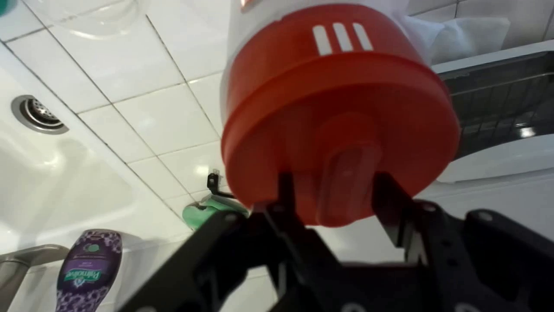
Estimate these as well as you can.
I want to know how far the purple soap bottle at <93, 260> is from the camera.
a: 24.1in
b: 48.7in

a

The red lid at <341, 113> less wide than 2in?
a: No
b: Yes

a

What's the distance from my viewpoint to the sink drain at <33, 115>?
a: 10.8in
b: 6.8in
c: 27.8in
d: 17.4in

c

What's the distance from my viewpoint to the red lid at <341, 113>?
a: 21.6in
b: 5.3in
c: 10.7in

b

